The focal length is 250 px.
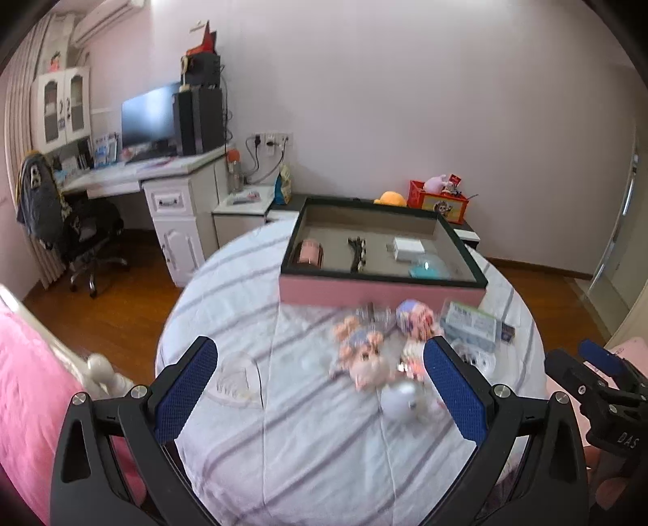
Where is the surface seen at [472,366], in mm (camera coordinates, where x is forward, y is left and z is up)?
(77, -60, -39)

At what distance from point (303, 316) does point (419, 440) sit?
0.199 m

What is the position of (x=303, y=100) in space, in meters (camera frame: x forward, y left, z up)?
(1.192, 0.081, 0.942)

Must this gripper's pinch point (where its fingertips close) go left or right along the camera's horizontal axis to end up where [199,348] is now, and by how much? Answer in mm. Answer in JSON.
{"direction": "left", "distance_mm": 49}

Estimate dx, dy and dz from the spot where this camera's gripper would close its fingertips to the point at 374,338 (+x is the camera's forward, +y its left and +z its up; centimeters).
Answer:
(10.9, -5.6, -3.7)

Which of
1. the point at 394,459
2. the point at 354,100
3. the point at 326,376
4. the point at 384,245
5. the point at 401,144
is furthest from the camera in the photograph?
the point at 401,144

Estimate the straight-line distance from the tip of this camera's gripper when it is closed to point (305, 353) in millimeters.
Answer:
144

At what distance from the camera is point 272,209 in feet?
4.312

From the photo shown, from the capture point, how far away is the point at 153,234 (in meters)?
1.780

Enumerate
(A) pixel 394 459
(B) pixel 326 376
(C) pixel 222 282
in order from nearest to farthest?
(A) pixel 394 459, (B) pixel 326 376, (C) pixel 222 282

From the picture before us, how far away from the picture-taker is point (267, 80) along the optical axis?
3.672 feet

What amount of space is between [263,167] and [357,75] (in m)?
0.801

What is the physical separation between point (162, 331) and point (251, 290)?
3.516 ft

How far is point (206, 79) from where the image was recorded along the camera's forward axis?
3.046ft

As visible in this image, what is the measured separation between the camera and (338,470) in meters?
0.157

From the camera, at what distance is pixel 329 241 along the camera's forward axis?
451mm

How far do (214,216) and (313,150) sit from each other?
0.685 m

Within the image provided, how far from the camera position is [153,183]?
3.163ft

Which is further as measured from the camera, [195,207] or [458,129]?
[458,129]

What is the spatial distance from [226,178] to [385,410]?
4.735 ft

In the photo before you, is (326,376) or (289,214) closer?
(326,376)

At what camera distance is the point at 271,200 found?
133.2cm

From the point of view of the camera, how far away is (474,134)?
1176mm

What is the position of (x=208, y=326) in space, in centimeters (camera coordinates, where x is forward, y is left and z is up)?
(28.0, 13.5, -7.4)

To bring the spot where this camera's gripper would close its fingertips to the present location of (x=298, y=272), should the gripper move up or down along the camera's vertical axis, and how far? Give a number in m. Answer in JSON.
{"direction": "up", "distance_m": 0.027}

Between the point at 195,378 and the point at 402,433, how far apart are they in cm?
19.7

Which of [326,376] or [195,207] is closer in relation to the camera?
[326,376]
